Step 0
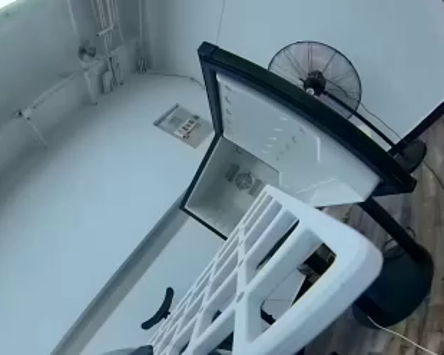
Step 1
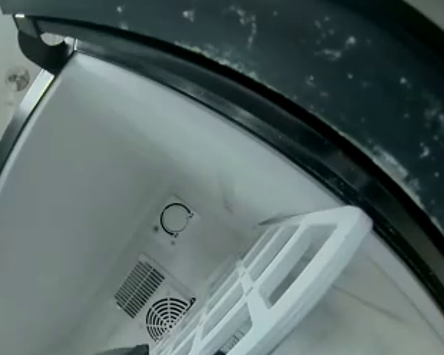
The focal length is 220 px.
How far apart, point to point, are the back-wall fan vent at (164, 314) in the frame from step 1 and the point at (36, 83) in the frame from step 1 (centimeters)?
29.7 centimeters
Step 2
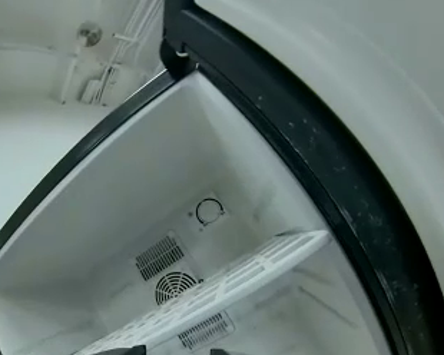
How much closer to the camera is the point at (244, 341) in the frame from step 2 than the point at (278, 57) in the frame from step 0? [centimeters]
135.8 centimeters
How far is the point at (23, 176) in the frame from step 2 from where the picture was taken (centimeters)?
95.1 centimeters
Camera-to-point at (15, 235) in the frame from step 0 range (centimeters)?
123.4 centimeters
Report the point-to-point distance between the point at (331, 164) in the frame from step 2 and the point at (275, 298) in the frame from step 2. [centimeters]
27.4 centimeters
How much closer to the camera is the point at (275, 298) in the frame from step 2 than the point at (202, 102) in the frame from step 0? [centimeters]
218.8 centimeters
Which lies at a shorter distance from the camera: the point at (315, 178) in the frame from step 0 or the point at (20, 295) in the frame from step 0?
the point at (315, 178) in the frame from step 0
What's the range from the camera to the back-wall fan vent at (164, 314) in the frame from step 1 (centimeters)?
25.4 centimeters
